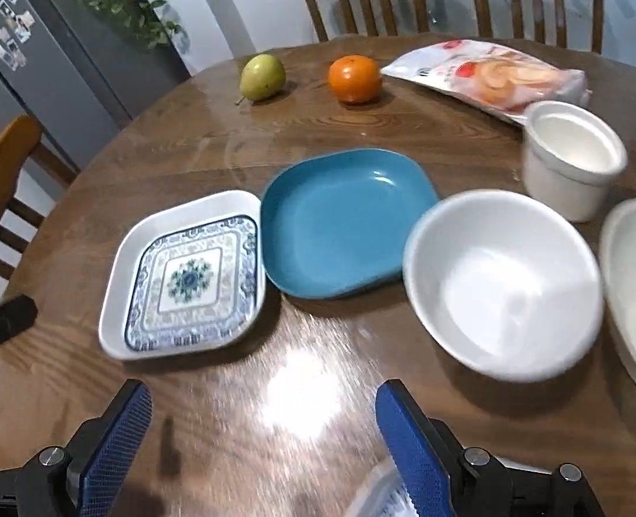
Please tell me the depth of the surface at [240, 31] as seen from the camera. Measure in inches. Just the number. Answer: 48.8
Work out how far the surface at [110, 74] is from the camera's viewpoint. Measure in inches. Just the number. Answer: 38.5
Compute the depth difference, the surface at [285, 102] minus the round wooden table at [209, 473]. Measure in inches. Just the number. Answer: 9.3
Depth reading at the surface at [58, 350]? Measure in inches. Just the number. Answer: 10.8
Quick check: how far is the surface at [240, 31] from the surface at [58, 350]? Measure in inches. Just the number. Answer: 55.7
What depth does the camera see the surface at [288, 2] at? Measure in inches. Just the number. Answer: 44.9
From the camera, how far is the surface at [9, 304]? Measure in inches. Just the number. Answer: 5.0
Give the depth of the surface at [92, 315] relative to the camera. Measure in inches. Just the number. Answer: 11.4
